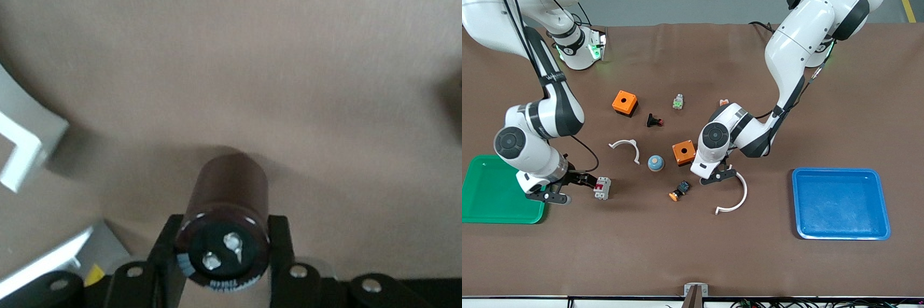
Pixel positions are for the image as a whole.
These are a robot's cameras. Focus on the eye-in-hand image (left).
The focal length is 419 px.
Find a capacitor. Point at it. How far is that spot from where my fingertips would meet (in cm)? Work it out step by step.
Where the fingertips would meet: pixel (227, 254), depth: about 16.4 cm
Capacitor: pixel (225, 225), depth: about 12.6 cm
Forward = object depth - fingertip depth = 12.6 - 16.4 = -3.8 cm
Right of the fingertips: about 0.2 cm
Down from the fingertips: about -2.3 cm
Total distance = sqrt(forward^2 + right^2 + down^2) = sqrt((-3.8)^2 + 0.2^2 + (-2.3)^2) = 4.4 cm
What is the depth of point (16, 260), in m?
0.188
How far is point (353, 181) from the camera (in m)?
0.176
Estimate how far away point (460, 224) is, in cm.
18.0
